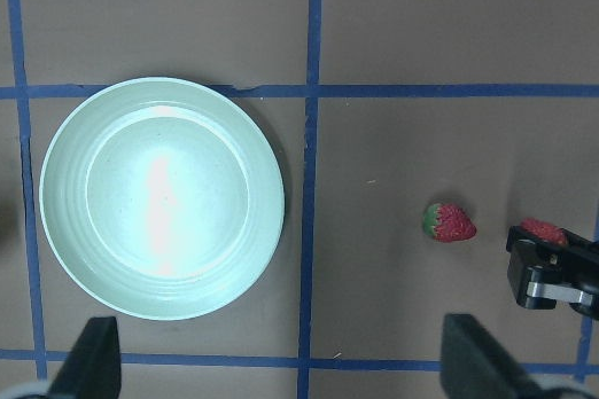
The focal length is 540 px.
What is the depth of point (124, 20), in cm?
42.4
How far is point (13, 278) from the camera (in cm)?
47.1
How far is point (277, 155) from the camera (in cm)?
43.6
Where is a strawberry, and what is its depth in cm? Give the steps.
Location: (446, 224)
Opposite edges: (449, 203), (449, 241)
Apparent size = 241 - 203 = 38 px
Physical size ~ 3.0 cm
Distance = focal length * physical size / apparent size = 540 * 3.0 / 38 = 42.6 cm
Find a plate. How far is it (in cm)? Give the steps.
Location: (161, 198)
Opposite edges: (39, 198), (284, 198)
Apparent size = 284 - 39 = 245 px
Physical size ~ 19.6 cm
Distance = focal length * physical size / apparent size = 540 * 19.6 / 245 = 43.2 cm
